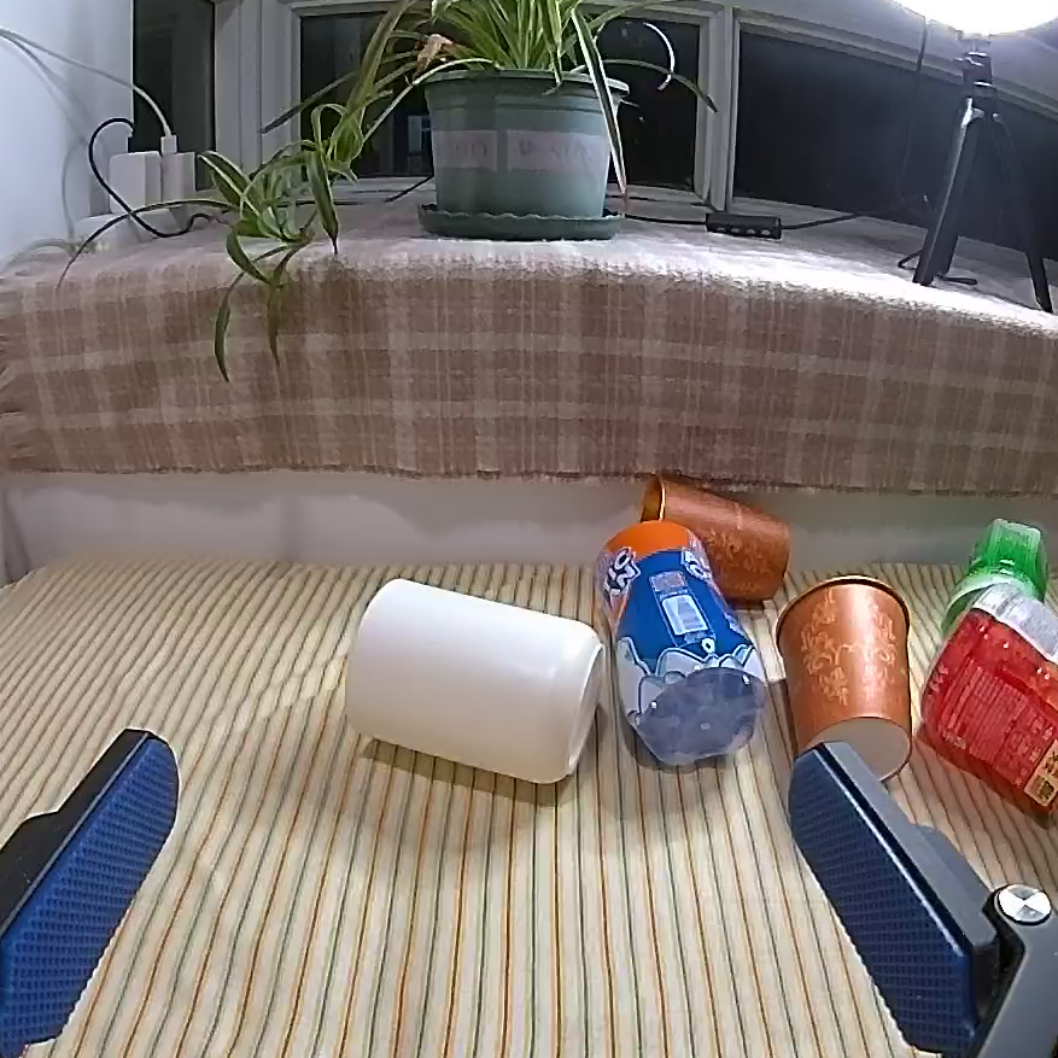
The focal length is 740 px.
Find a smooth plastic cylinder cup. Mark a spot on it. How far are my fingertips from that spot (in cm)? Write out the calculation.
Where the fingertips would meet: pixel (473, 730), depth ≈ 13.1 cm
Smooth plastic cylinder cup: pixel (496, 687), depth ≈ 28.6 cm
Ahead = object depth − fingertip depth = 28.6 − 13.1 = 15.5 cm
Right of the fingertips ≈ 0.9 cm
Down from the fingertips ≈ 2.4 cm
Total distance = √(ahead² + right² + down²) = √(15.5² + 0.9² + 2.4²) = 15.7 cm
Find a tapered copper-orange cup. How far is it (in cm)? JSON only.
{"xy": [845, 632], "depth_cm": 31.1}
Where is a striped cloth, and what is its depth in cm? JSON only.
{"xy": [383, 981], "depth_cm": 22.6}
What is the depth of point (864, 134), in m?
0.968
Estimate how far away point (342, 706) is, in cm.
35.5
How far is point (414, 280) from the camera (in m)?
0.394
